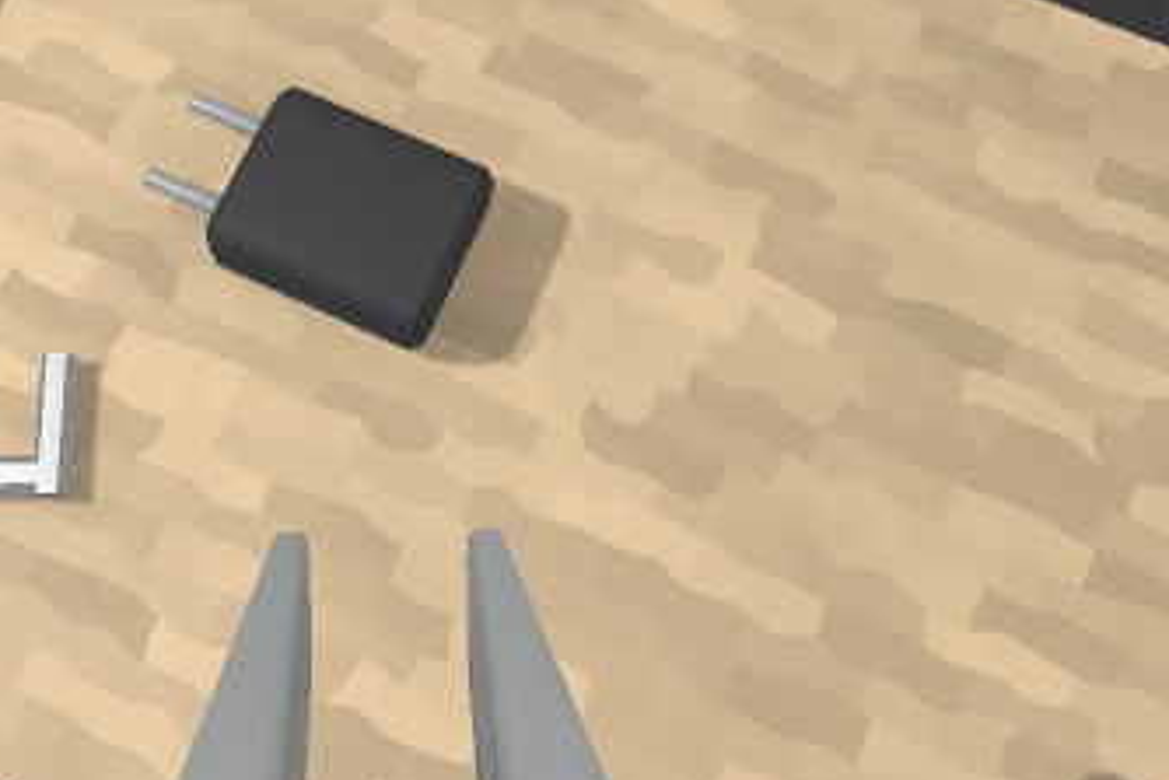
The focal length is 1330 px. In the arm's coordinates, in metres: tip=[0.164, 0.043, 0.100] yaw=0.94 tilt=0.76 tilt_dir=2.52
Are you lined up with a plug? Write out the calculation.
Plug: at (341, 211)
Spot straight below the gripper: (398, 644)
Gap right in the image ≈ -0.010 m
Gap up in the image ≈ 0.080 m
Image right, in the arm's axes = (cos(yaw), sin(yaw)) = (cos(0.94), sin(0.94)) = (0.590, 0.808)
Image up, in the arm's axes = (-sin(yaw), cos(yaw)) = (-0.808, 0.590)
Move = gap right × image right + gap up × image up = -0.010 × (0.590, 0.808) + 0.080 × (-0.808, 0.590) = (-0.071, 0.039) m
Target = tip + move = (0.164, 0.043) + (-0.071, 0.039) = (0.093, 0.082) m
Distance to move = √((-0.071)² + 0.039²) = 0.081 m
Lined up (within 0.02 m)? 0.081 ≥ 0.02, so no
